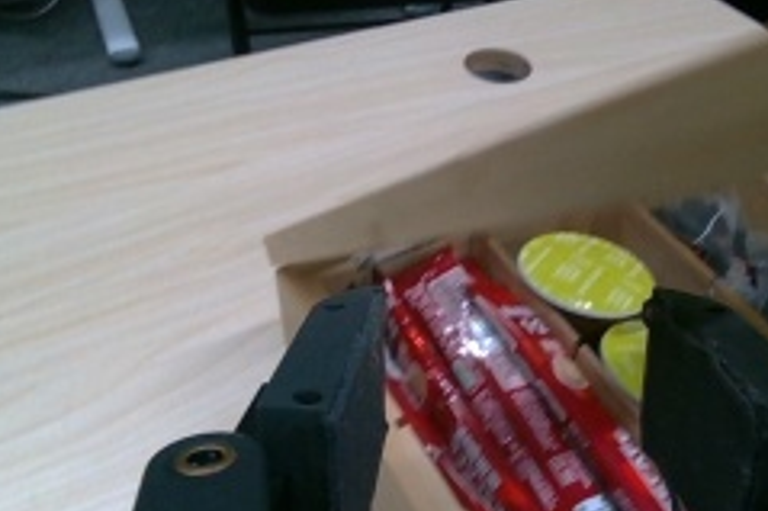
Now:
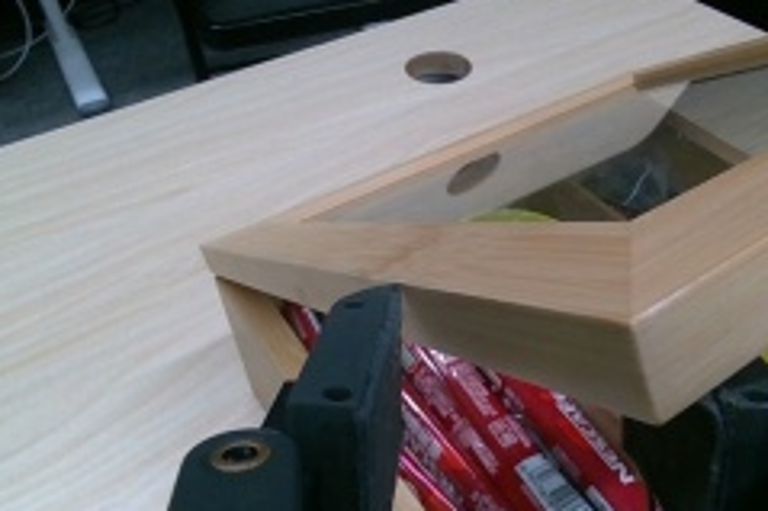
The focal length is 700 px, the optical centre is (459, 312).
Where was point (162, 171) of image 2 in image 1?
[211, 142]
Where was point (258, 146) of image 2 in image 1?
[310, 127]
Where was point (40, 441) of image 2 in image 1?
[72, 413]
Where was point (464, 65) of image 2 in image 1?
[523, 66]
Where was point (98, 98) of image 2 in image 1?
[129, 46]
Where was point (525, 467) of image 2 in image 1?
[584, 508]
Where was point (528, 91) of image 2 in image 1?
[587, 101]
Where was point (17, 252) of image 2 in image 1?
[60, 210]
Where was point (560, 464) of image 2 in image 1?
[621, 509]
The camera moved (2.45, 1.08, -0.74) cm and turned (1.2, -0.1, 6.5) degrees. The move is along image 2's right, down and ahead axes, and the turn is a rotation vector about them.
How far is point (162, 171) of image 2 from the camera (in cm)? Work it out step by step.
Same point in image 1: (211, 142)
Lens distortion: small
Corrected for the turn = (211, 142) rotated by (-1.2, 0.1, -6.5) degrees = (197, 186)
Shift in x = 197 - 162 = 35 px
Pixels from centre = 197 - 459 = -262 px
Depth = (focal length · move right - pixels from centre · move ahead) / shift = (700 · 2.45 - (-262) · (-0.74)) / 35 = (1715 - 193.88) / 35 = 1521.12 / 35 = 43.5 cm
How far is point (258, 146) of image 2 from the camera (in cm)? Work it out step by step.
Same point in image 1: (310, 127)
Lens distortion: small
Corrected for the turn = (310, 127) rotated by (-1.2, 0.1, -6.5) degrees = (293, 160)
Shift in x = 293 - 258 = 35 px
Pixels from centre = 293 - 459 = -166 px
Depth = (focal length · move right - pixels from centre · move ahead) / shift = (700 · 2.45 - (-166) · (-0.74)) / 35 = (1715 - 122.84) / 35 = 1592.16 / 35 = 45.5 cm
